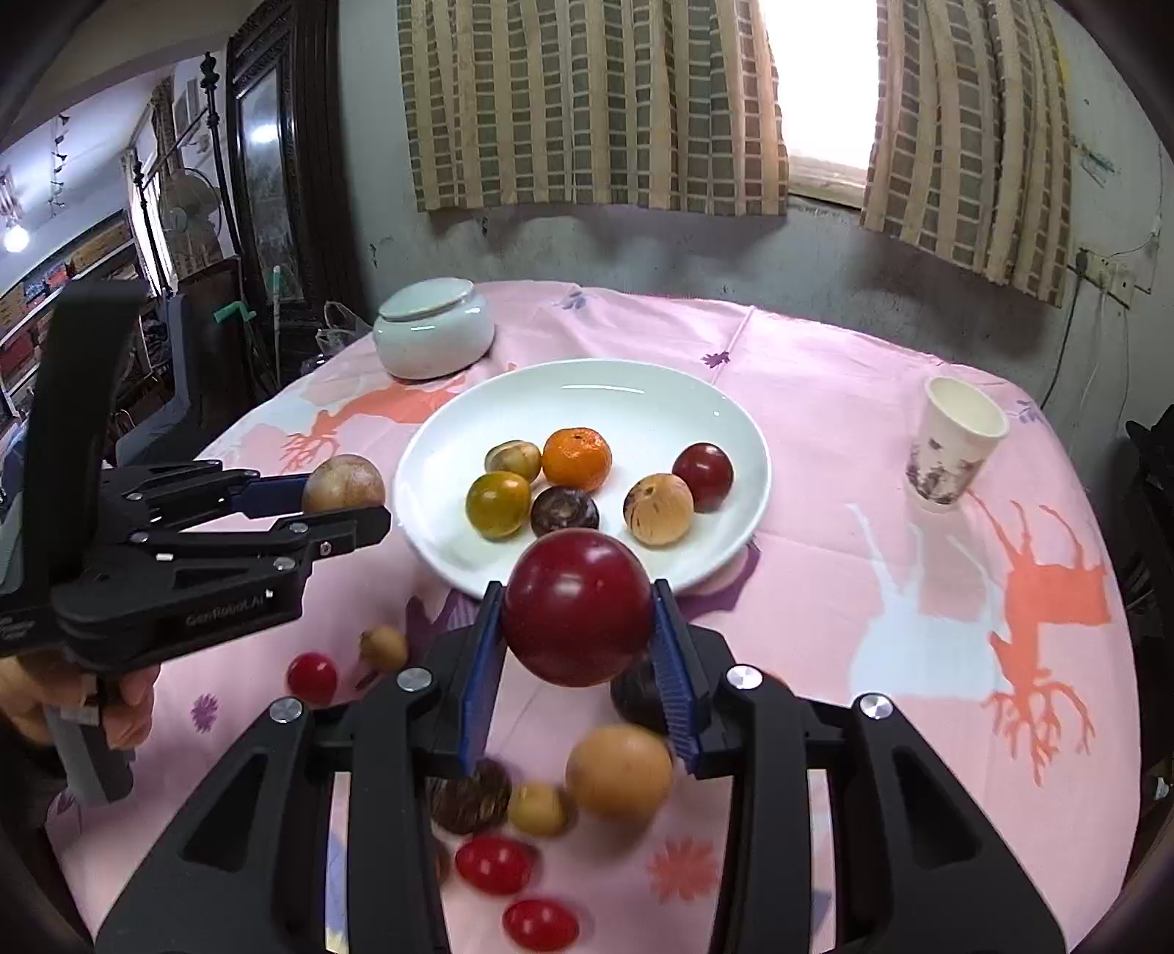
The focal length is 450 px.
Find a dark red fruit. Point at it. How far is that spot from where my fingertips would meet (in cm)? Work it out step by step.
Where the fingertips would meet: pixel (585, 603), depth ≈ 12.9 cm
Dark red fruit: pixel (577, 607), depth ≈ 9.7 cm
Forward = object depth − fingertip depth = 9.7 − 12.9 = -3.2 cm
Right of the fingertips ≈ -0.2 cm
Down from the fingertips ≈ -0.8 cm
Total distance = √(forward² + right² + down²) = √((-3.2)² + (-0.2)² + (-0.8)²) = 3.3 cm
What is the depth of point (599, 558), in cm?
10.4
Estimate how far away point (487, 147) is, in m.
0.829
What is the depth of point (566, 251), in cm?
102.0
